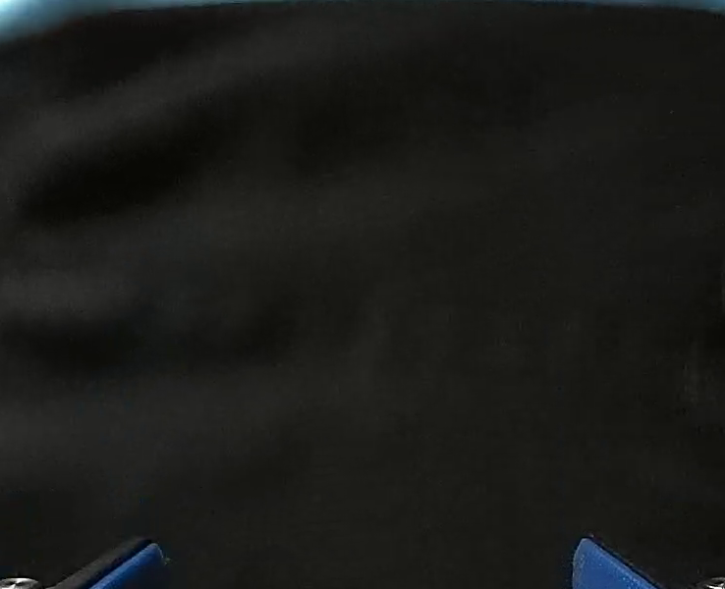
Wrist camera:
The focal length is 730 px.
Input: By what amount is the spot at x=39, y=72 deeper than the spot at x=592, y=381? I need it in inches.
Output: 3.3 inches
Input: Distance between the spot at x=211, y=6 and the spot at x=297, y=368 please
I need it in inches.
Output: 6.5 inches
Input: I want to know how far the spot at x=161, y=63 is from the spot at x=39, y=72. I need it in inches.
Output: 2.1 inches
Input: The spot at x=161, y=63 — depth? I need it in inches.
Output: 10.1 inches
Input: Please identify which of the spot at x=80, y=219 and the spot at x=297, y=368 is nearest the camera.
Output: the spot at x=297, y=368
Input: Which of the spot at x=211, y=6 and the spot at x=643, y=82 is at the front, depth-wise?
Output: the spot at x=643, y=82
